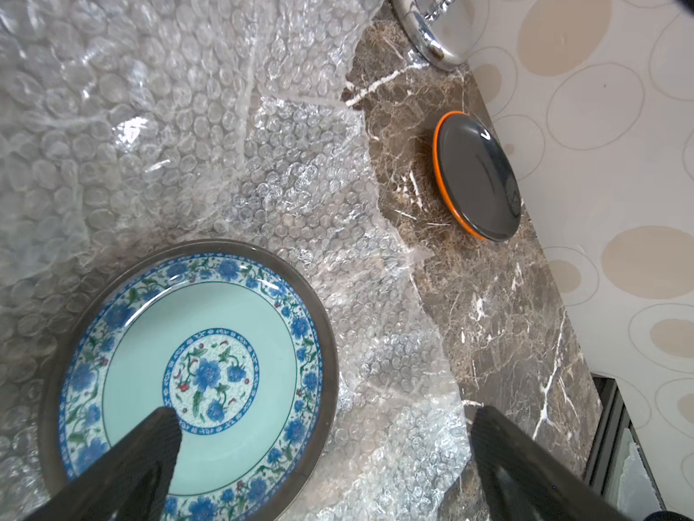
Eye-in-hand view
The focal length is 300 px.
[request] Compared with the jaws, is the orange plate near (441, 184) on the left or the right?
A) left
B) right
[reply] B
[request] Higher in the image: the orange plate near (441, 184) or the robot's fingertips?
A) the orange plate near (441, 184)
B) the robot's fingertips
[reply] A
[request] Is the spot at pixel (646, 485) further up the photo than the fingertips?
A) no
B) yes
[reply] A
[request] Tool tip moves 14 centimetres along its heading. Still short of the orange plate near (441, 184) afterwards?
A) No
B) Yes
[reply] B
